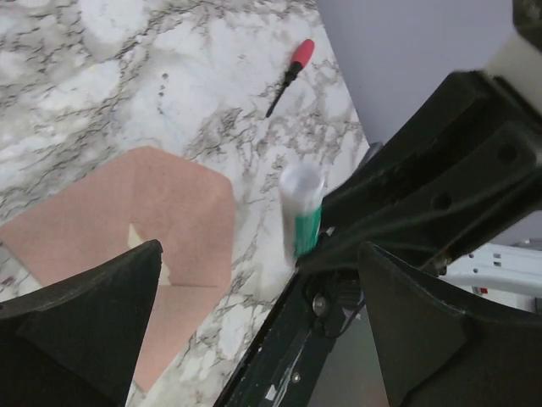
- what is distance of point x=159, y=250 to the camera
(Unit: mm) Format: JSON
- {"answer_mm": 149}
- what is distance of point x=384, y=361 to the camera
(Unit: mm) Format: JSON
- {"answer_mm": 115}
- what is distance of point x=135, y=270 to the camera
(Unit: mm) Format: JSON
- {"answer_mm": 119}
